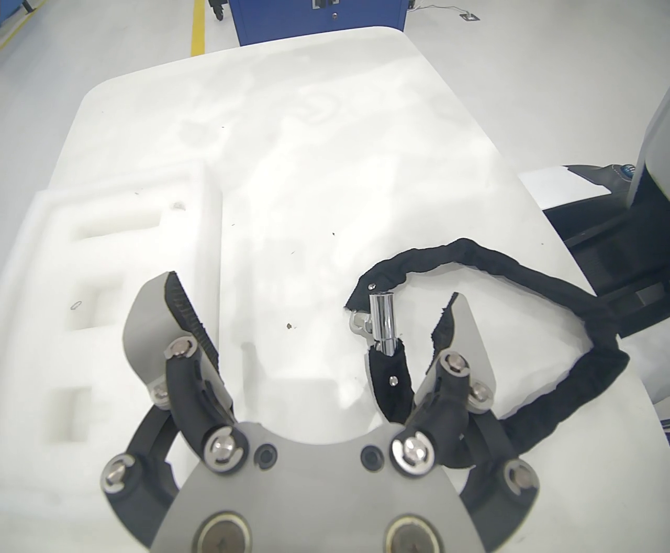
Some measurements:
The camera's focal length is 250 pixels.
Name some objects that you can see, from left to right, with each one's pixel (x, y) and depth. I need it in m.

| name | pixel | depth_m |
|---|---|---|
| white foam block | [71, 400] | 0.173 |
| blue cabinet | [256, 21] | 0.776 |

